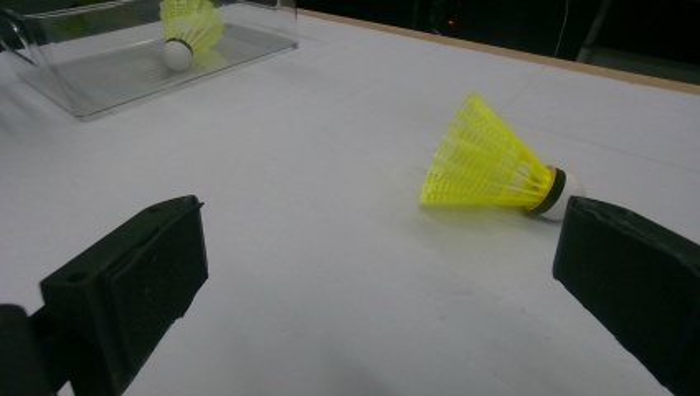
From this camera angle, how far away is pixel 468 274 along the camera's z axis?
0.552 ft

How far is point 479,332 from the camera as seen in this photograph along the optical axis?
14.6 cm

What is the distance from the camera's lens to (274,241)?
18.3 centimetres

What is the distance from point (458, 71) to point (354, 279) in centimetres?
28.5

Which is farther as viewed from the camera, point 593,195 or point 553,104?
point 553,104

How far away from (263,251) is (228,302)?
0.031 meters

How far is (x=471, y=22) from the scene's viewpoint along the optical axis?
5.492 ft

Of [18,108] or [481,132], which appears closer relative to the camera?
[481,132]

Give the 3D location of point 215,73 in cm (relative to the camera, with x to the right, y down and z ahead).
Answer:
(-13.5, -12.6, 36.2)

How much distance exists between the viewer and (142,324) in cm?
6.4

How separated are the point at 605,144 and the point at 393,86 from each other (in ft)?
0.581

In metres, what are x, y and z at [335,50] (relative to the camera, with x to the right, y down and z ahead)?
(-0.016, -0.173, 0.419)

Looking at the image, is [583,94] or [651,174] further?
[583,94]

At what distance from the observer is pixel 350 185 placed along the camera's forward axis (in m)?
0.220

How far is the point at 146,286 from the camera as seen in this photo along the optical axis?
65 millimetres

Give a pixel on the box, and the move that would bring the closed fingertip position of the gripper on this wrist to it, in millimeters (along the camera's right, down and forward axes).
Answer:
(124, 78), offset (-205, -111, 199)

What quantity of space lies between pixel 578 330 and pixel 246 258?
14.9 cm

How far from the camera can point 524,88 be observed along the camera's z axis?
0.337 meters
